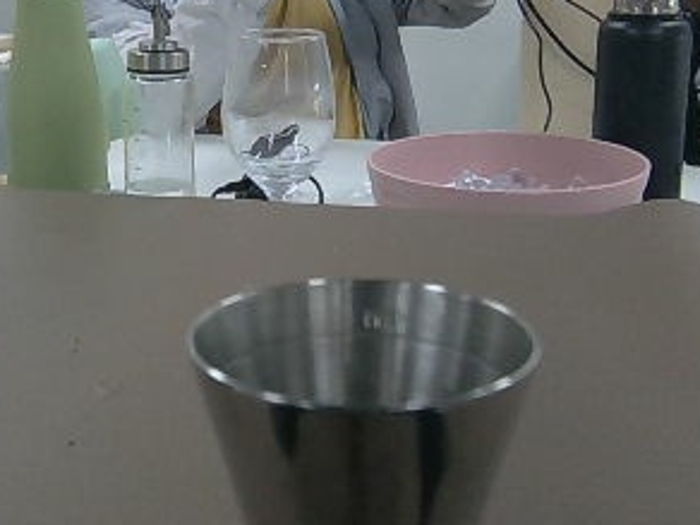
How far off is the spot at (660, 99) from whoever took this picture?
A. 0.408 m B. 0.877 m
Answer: B.
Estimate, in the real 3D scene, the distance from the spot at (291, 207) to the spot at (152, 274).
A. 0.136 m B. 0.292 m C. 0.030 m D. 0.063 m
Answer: A.
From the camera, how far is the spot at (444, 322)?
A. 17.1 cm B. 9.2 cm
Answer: A.
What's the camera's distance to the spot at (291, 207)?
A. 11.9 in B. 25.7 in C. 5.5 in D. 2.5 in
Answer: B.
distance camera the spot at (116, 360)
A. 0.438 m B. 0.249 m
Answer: A.
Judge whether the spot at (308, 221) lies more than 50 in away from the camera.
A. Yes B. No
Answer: B.
